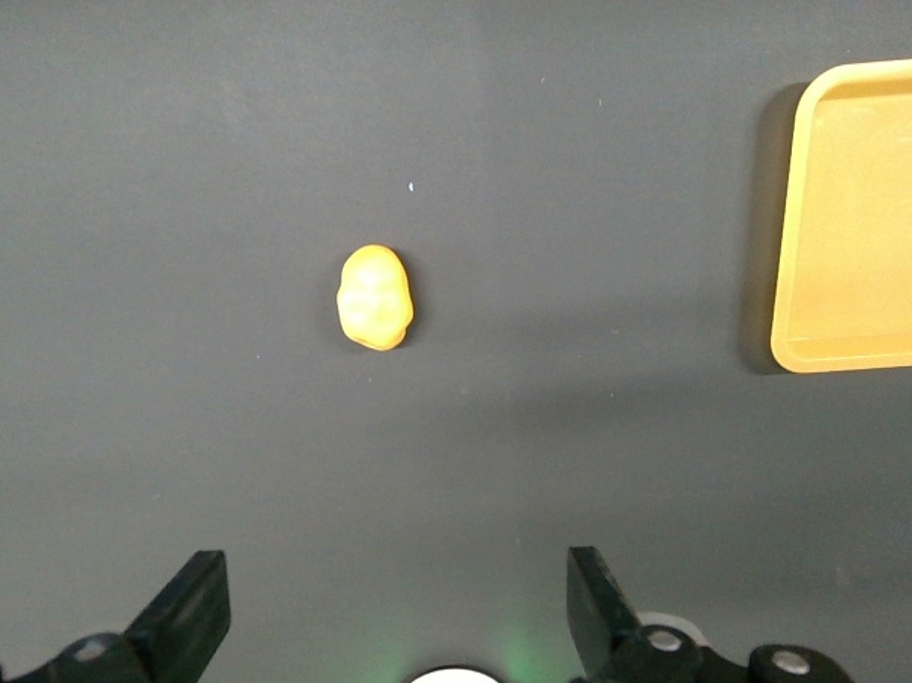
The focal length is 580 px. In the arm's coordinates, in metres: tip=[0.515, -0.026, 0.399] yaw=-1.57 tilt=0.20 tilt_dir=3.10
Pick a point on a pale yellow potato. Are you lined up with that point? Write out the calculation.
Pale yellow potato: pixel (376, 311)
Spot straight below the gripper: (427, 312)
Gap right in the image ≈ -0.043 m
Gap up in the image ≈ 0.012 m
Image right, in the arm's axes = (cos(yaw), sin(yaw)) = (cos(-1.57), sin(-1.57)) = (0.001, -1.000)
Image up, in the arm's axes = (-sin(yaw), cos(yaw)) = (1.000, 0.001)
Move = gap right · image right + gap up · image up = -0.043 · (0.001, -1.000) + 0.012 · (1.000, 0.001) = (0.012, 0.043) m
Goal = tip + move = (0.515, -0.026) + (0.012, 0.043) = (0.527, 0.017) m
Length of the move = √(0.012² + 0.043²) = 0.045 m
Lined up (within 0.02 m)? 0.045 ≥ 0.02, so no
